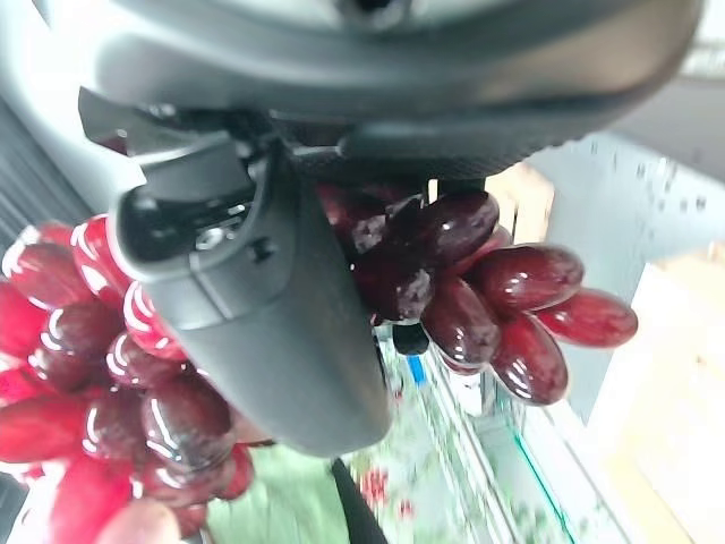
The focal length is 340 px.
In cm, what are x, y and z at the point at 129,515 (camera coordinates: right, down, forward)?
(-7.5, 7.6, 11.0)

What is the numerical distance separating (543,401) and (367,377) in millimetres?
57

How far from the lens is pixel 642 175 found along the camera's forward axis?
43.5cm

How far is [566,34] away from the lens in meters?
0.04

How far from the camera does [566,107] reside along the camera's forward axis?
5.1 centimetres

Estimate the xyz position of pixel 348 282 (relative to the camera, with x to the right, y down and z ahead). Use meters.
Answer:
(-0.003, 0.000, 0.073)

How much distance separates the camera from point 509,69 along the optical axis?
45 mm

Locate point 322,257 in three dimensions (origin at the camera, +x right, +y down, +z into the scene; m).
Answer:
(-0.007, -0.004, 0.064)

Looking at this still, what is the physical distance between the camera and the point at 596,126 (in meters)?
0.06

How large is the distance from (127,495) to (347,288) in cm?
10.7

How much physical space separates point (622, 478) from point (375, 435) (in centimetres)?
65.6

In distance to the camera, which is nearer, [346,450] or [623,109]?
[623,109]

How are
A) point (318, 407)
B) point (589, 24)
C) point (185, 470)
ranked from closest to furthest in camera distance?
1. point (589, 24)
2. point (318, 407)
3. point (185, 470)

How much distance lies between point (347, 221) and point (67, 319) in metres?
0.08

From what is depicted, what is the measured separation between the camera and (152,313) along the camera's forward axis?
3.26 inches

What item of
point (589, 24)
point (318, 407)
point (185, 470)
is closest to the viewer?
point (589, 24)

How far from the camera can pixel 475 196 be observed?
0.311 ft

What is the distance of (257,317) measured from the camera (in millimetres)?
56

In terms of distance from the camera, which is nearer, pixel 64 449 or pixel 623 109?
pixel 623 109

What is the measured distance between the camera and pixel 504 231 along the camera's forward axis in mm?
108

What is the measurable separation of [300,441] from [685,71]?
0.79 meters

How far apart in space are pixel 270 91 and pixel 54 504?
14.0 centimetres

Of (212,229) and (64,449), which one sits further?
(64,449)
